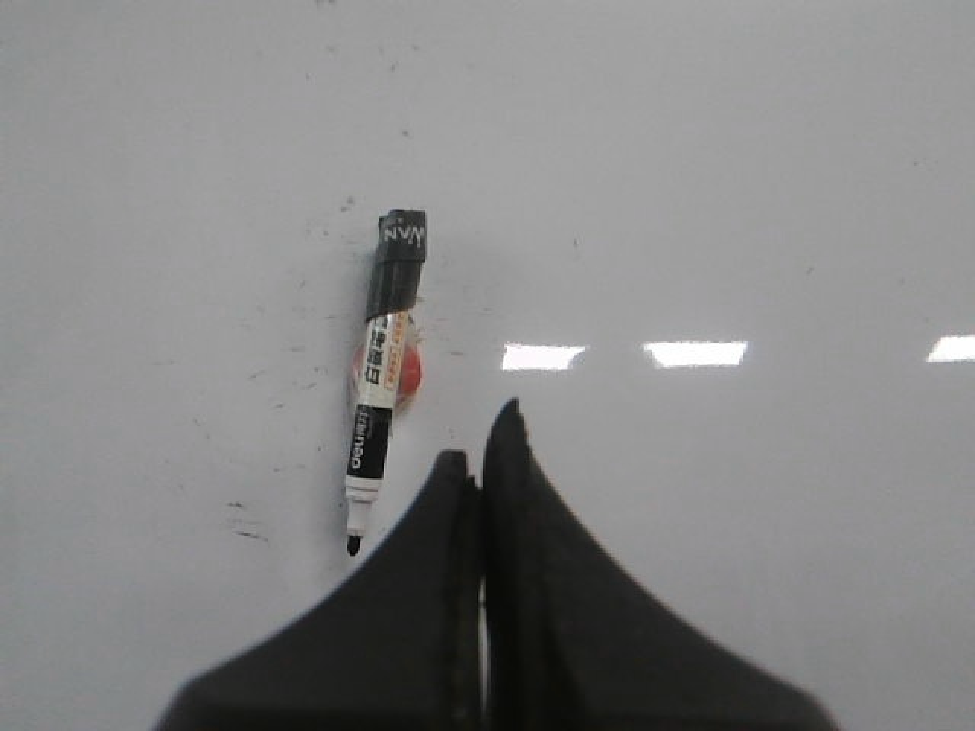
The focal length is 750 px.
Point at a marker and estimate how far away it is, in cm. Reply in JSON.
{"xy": [401, 255], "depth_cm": 30.1}
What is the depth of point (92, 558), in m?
0.313
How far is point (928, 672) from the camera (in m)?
0.320
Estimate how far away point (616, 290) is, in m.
0.333
